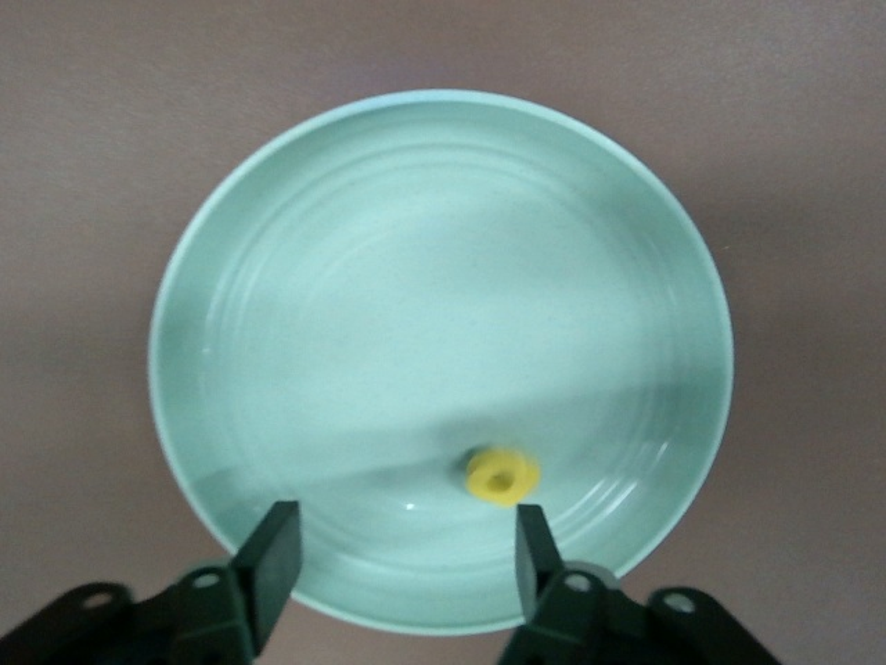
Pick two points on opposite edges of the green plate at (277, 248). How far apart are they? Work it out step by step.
Physical span: about 19.5 cm
Opposite edges: (179, 484), (699, 236)
Span in the image = sqrt((699 - 179)^2 + (484 - 236)^2) = 576 px
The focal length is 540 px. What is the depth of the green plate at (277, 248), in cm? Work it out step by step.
Distance from the camera = focal length * physical span / span in the image = 540 * 19.5 / 576 = 18.3 cm
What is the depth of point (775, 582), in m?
0.233
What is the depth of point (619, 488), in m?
0.209
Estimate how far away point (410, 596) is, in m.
0.216
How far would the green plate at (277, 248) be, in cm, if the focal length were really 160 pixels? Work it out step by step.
Distance from the camera = focal length * physical span / span in the image = 160 * 19.5 / 576 = 5.4 cm
